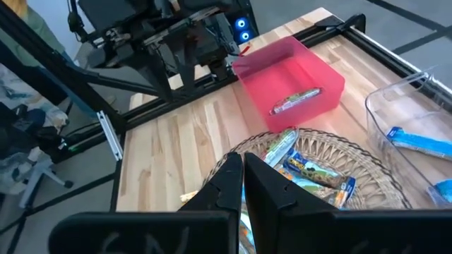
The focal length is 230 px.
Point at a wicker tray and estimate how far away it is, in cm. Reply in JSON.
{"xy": [325, 148], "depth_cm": 45.3}
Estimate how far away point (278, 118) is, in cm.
48.9
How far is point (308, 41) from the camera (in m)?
0.671
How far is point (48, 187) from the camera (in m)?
2.085
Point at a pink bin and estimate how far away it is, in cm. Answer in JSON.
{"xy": [281, 70], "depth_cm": 65.6}
